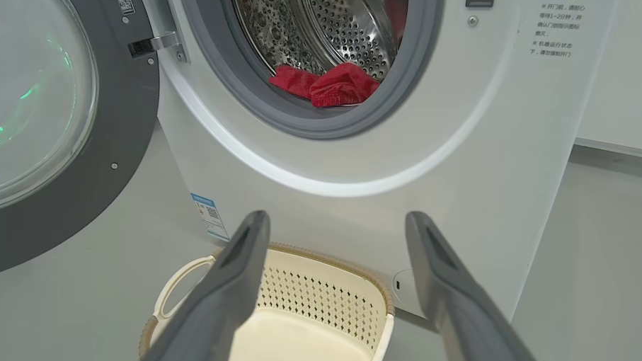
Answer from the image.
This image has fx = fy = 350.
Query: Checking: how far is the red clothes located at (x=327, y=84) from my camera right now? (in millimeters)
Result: Depth: 463mm.
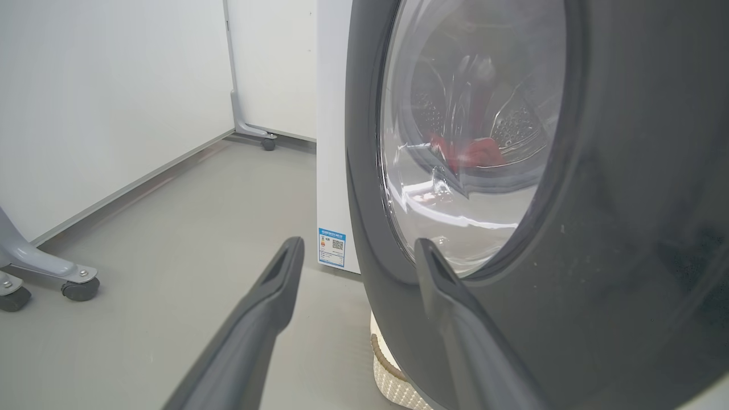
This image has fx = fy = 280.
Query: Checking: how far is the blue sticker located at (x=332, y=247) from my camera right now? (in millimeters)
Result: Depth: 617mm.
